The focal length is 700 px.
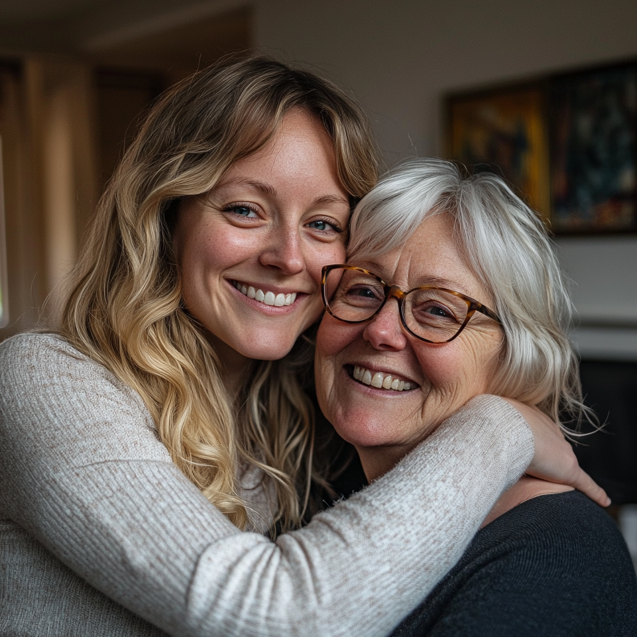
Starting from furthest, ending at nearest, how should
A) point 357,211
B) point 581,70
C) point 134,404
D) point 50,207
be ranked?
point 50,207, point 581,70, point 357,211, point 134,404

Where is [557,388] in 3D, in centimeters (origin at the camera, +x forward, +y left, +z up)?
(138, -47, -14)

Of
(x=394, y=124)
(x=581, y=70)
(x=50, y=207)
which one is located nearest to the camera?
(x=581, y=70)

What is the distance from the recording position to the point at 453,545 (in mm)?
941

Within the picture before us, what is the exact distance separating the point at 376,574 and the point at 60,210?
18.2 ft

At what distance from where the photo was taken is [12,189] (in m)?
6.06

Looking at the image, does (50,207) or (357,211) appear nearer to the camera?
(357,211)

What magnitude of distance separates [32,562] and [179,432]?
1.00ft

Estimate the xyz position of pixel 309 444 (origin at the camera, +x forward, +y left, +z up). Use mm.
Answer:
(1604, 20, -288)

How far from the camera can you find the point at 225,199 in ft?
4.41

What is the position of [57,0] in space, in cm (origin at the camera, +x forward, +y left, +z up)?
(591, 219, 267)

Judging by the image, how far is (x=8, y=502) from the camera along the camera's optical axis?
107 centimetres

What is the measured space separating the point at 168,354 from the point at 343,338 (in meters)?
0.34

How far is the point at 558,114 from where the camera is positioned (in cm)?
354

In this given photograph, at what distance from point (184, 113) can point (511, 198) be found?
0.66m

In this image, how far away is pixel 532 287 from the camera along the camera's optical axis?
1.32m

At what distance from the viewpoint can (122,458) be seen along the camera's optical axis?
38.8 inches

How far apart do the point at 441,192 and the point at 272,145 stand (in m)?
0.34

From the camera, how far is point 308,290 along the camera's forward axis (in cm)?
143

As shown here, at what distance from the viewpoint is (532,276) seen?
1324 mm

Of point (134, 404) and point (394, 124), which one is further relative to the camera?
point (394, 124)

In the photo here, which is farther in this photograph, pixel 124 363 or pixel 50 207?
pixel 50 207

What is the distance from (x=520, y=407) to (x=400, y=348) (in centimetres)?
23
